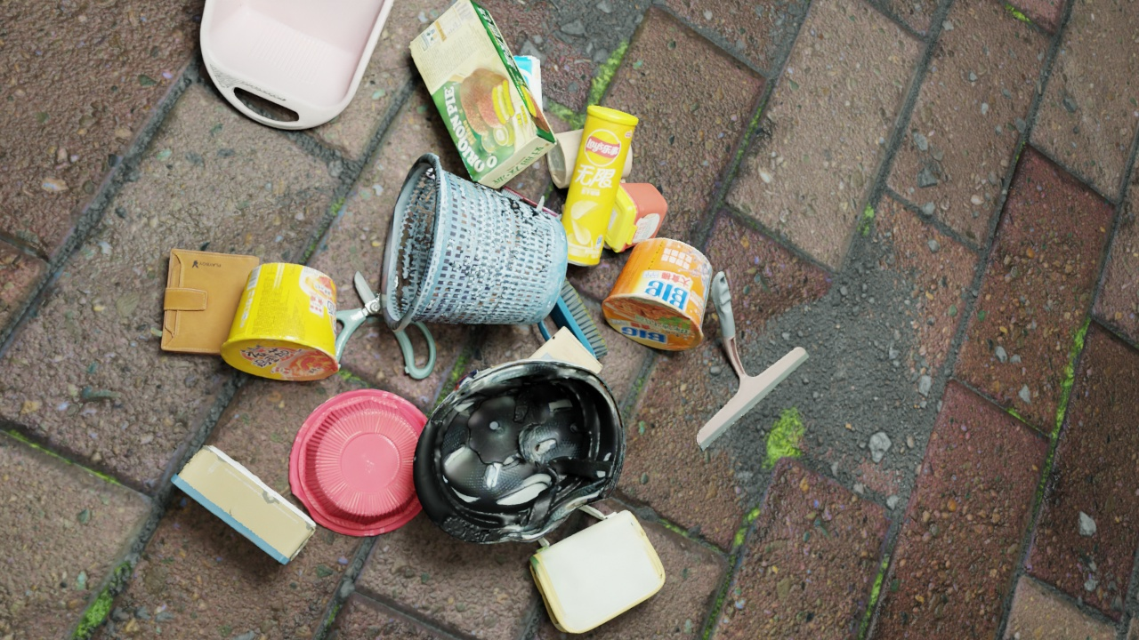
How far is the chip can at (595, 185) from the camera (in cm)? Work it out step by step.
Edges: (616, 109), (577, 265)
Real size across the view ≈ 22.4 cm
Size in the image = √((616 − 577)² + (265 − 109)²) = 161 px
Focal length ≈ 820 px
Distance = focal length × real size / size in the image = 820 × 22.4 / 161 = 114.1 cm
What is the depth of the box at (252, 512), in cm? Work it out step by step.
Edges: (188, 460), (304, 545)
Real size across the view ≈ 17.3 cm
Size in the image = √((304 − 188)² + (545 − 460)²) = 144 px
Distance = focal length × real size / size in the image = 820 × 17.3 / 144 = 98.5 cm
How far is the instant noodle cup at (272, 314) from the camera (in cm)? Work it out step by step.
Edges: (282, 262), (282, 381)
Real size across the view ≈ 14.7 cm
Size in the image = 381 − 262 = 119 px
Distance = focal length × real size / size in the image = 820 × 14.7 / 119 = 101.3 cm
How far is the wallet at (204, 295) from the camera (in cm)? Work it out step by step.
Edges: (209, 252), (209, 354)
Real size across the view ≈ 13.0 cm
Size in the image = 354 − 252 = 102 px
Distance = focal length × real size / size in the image = 820 × 13.0 / 102 = 104.5 cm
